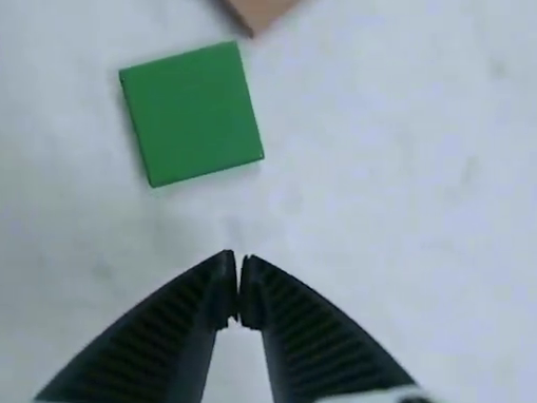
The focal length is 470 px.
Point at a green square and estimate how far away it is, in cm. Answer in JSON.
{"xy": [192, 112], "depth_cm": 13.9}
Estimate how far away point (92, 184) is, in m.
0.151
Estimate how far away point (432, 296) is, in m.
0.160
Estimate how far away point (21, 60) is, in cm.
14.6
